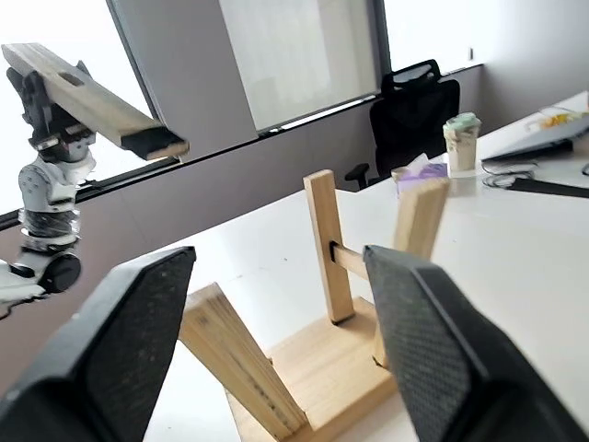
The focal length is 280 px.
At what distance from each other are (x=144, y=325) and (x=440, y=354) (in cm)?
6.8

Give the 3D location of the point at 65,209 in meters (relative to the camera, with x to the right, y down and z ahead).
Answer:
(-0.330, -0.041, 0.414)

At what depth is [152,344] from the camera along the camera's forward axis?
0.237 ft

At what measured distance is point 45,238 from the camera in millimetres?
414

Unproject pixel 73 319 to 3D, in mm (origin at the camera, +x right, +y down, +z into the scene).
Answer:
(-46, 18, 60)

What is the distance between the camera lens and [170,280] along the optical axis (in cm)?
8.4

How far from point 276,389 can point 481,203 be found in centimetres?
59.9

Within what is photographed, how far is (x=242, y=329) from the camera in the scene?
18.2 cm

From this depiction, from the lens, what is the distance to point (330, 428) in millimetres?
272

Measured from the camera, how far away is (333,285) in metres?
0.371

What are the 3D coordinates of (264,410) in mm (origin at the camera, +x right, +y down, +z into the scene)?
(-20, 140, 227)

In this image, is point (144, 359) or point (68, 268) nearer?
point (144, 359)

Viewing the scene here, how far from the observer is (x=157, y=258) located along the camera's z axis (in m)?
0.082

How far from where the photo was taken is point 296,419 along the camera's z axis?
0.259 metres

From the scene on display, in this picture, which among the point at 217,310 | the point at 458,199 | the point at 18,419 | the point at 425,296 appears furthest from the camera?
the point at 458,199

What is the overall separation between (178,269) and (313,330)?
33.1 centimetres

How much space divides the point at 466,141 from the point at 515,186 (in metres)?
0.204

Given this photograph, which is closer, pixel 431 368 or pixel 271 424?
pixel 431 368

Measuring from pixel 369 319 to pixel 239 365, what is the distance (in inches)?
9.11

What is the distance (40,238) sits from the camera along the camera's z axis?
1.352 feet

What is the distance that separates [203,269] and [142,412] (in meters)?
0.660

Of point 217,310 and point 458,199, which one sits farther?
point 458,199

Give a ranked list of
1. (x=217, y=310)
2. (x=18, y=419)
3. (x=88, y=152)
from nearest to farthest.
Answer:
1. (x=18, y=419)
2. (x=217, y=310)
3. (x=88, y=152)
